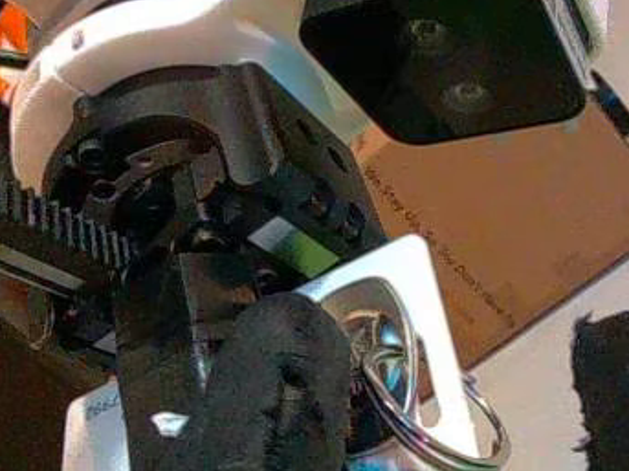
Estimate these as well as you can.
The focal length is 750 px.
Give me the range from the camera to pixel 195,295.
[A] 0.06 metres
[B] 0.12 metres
B
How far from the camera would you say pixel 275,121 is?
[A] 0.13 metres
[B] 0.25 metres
A
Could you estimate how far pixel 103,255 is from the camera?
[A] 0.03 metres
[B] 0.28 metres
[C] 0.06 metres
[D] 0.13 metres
D
